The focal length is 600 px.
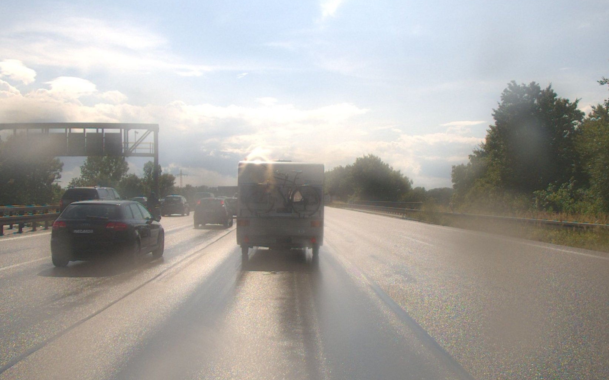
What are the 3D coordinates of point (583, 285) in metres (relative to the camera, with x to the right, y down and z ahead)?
(5.01, 1.63, 10.81)

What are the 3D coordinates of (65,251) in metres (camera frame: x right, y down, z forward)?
(-4.71, 1.15, 11.73)

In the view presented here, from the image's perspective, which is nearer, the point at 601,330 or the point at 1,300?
the point at 601,330

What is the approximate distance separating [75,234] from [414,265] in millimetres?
7558

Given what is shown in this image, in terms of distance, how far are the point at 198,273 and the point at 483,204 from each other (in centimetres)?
3266

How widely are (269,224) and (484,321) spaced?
759 cm

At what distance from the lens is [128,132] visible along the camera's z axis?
56.4m

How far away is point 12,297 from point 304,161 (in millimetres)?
7755

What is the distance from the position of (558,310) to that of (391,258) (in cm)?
708

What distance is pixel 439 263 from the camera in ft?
46.7

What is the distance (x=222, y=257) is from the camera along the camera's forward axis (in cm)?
1549

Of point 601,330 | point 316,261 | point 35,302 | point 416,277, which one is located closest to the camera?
point 601,330

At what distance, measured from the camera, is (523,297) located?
31.0ft

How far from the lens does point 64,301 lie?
8.64 metres

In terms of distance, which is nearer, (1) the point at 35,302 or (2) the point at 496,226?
(1) the point at 35,302

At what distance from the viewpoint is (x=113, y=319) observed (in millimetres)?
7405

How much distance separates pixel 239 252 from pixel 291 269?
1.32m

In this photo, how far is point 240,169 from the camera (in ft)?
47.8

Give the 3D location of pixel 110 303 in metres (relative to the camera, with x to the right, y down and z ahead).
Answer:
(-2.78, 1.55, 8.54)

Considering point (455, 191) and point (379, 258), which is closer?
point (379, 258)

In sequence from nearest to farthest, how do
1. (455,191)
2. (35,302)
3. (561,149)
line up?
(35,302) → (561,149) → (455,191)

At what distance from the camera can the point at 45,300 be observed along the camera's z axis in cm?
863

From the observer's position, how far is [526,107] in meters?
37.6
